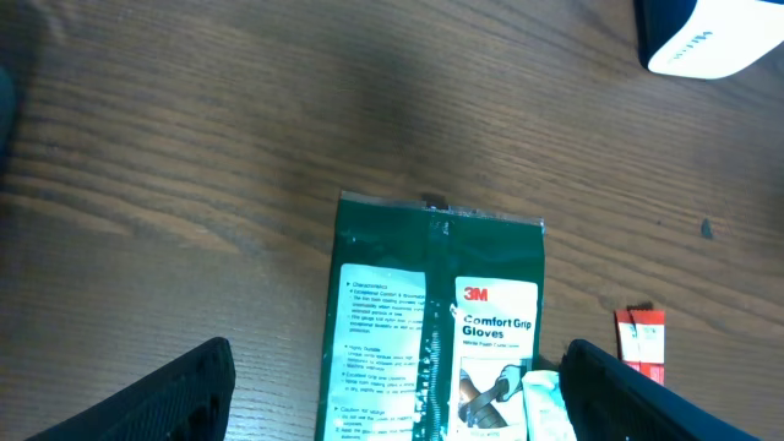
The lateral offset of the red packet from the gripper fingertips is 0.17 metres to the right.
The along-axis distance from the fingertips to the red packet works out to 0.14 metres.
